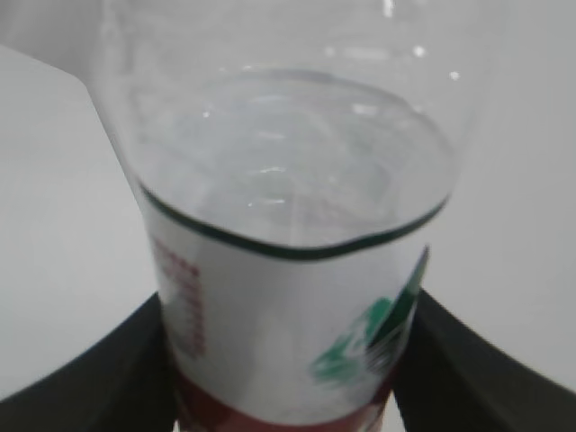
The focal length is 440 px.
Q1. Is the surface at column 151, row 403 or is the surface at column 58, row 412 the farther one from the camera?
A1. My answer is the surface at column 151, row 403.

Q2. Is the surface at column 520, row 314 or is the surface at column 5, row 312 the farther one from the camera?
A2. My answer is the surface at column 5, row 312.

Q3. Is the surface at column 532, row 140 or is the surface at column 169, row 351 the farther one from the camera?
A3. My answer is the surface at column 532, row 140.

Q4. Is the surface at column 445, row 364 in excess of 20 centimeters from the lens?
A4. no

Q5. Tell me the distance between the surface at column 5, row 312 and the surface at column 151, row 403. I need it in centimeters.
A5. That's roughly 41.6 centimeters.

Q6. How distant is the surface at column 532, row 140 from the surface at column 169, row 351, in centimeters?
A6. Roughly 36.3 centimeters.

